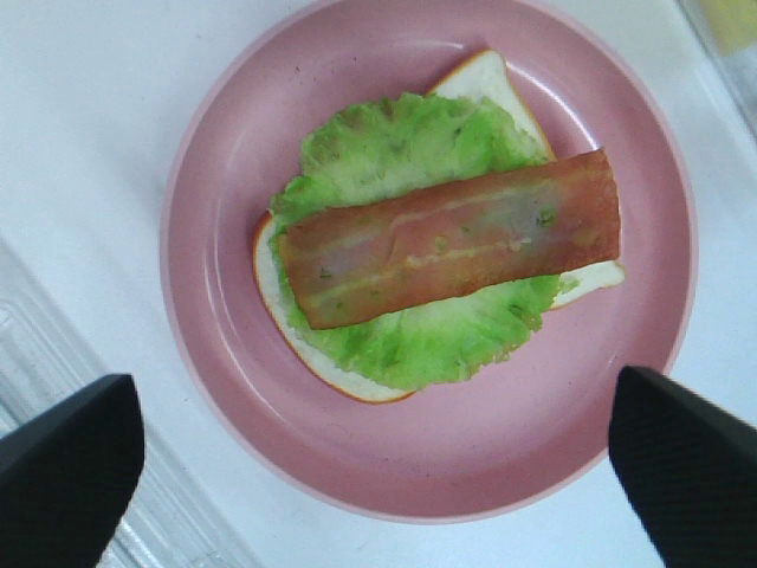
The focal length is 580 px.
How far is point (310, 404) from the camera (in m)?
0.248
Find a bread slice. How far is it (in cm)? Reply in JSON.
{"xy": [479, 77], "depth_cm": 22.6}
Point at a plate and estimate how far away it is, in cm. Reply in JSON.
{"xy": [481, 446], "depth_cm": 25.7}
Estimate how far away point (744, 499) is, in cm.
8.3
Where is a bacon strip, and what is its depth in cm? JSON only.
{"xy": [442, 241], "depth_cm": 21.8}
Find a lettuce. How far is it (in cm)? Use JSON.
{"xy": [385, 148], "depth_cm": 22.1}
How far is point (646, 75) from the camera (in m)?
0.258
